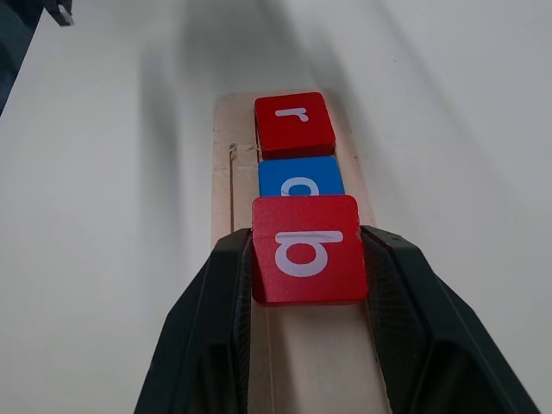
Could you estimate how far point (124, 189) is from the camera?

14.4 cm

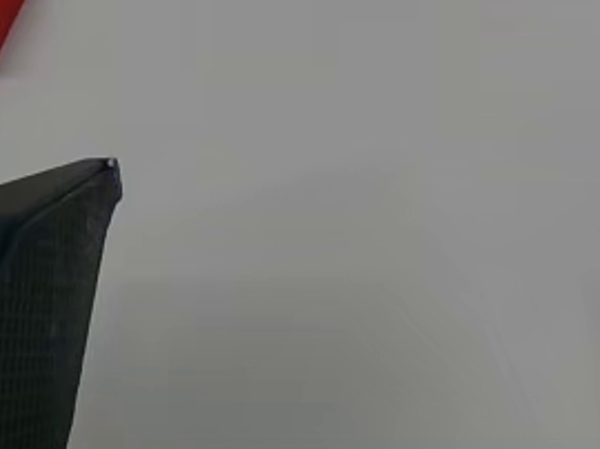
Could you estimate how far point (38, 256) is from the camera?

7.8 cm

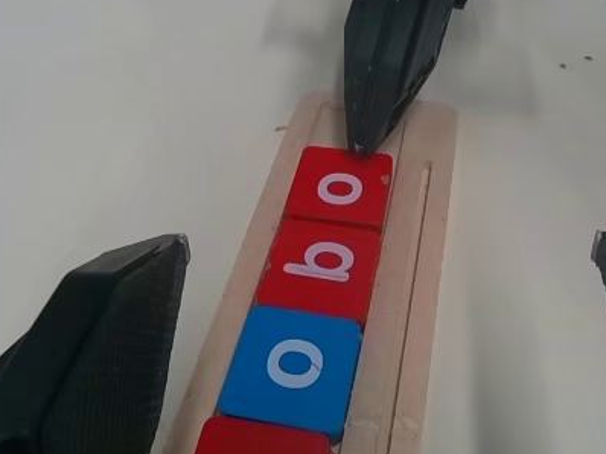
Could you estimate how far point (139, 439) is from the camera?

8.4 cm

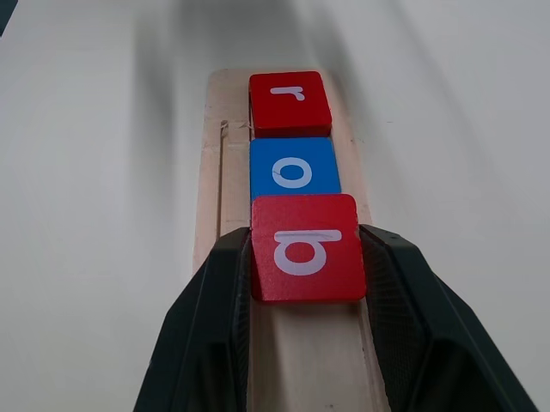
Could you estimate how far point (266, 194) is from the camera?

11.4 cm

